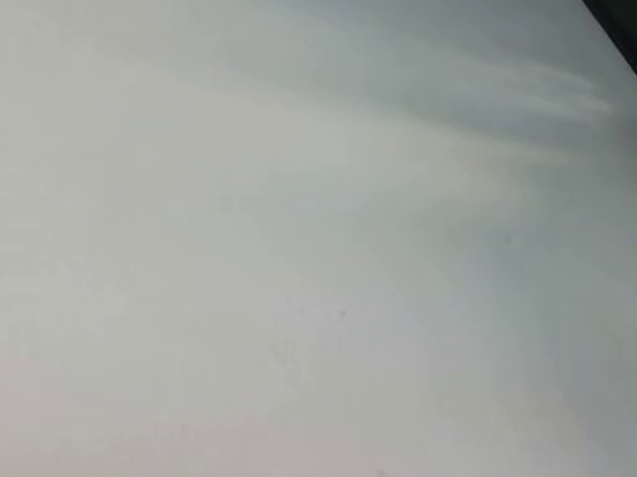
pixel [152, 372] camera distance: 311 mm
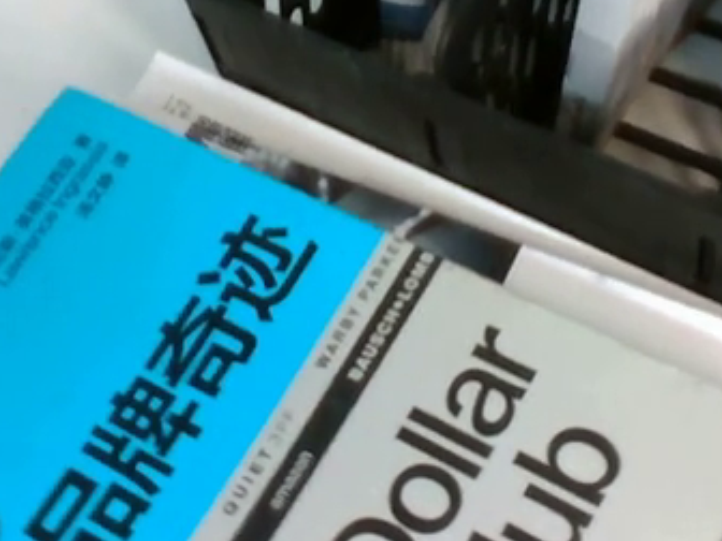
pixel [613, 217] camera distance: 343 mm
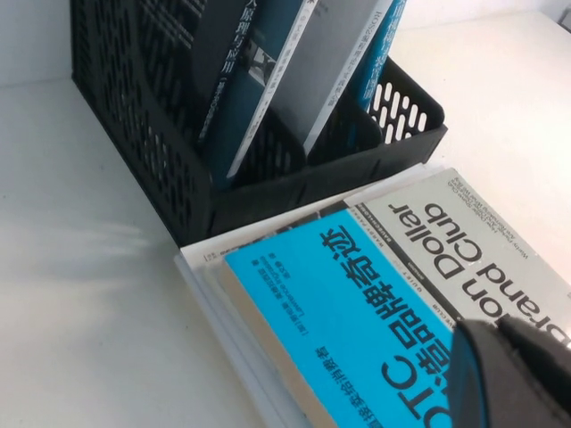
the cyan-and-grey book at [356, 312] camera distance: 348 mm
